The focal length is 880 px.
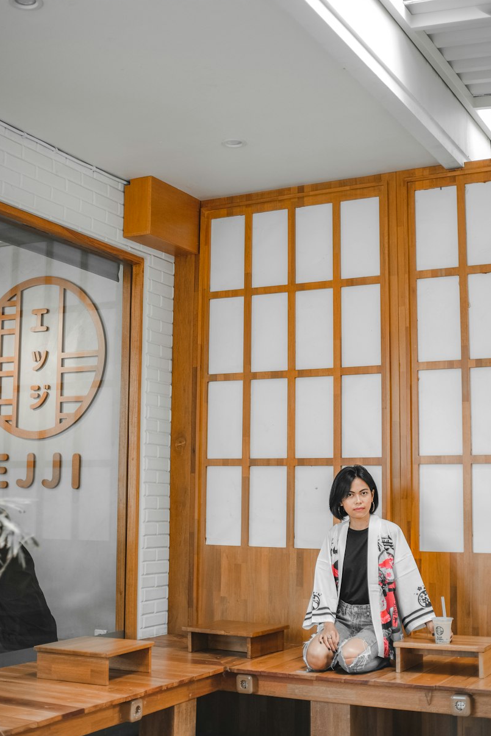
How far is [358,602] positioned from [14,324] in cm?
203

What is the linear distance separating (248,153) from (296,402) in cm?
133

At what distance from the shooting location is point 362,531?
4.15 meters

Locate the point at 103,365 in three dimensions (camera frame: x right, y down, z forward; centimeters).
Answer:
(-75, -1, 463)

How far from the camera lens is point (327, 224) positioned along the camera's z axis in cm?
478

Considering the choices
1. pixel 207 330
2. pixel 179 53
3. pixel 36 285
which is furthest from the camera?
pixel 207 330

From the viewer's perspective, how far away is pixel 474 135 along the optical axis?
4423 millimetres

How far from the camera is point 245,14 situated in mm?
3070

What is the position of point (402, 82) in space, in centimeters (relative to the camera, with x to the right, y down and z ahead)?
(62, -114, 351)

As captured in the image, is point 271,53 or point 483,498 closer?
point 271,53

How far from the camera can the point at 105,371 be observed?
465 centimetres

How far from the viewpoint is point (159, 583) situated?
4856 mm

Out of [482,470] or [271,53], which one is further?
[482,470]

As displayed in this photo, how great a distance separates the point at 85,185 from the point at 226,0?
5.61 ft

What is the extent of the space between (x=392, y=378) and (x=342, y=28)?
190 cm

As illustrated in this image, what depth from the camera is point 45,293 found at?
4.23 meters

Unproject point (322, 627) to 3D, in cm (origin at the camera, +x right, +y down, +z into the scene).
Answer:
(35, 117, 400)

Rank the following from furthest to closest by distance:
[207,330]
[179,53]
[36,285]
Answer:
[207,330] > [36,285] > [179,53]

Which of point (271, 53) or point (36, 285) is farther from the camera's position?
point (36, 285)

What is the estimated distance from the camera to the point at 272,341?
15.9 feet

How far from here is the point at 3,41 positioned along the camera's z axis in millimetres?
3239

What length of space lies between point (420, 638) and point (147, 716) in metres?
1.33

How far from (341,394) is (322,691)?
1529mm
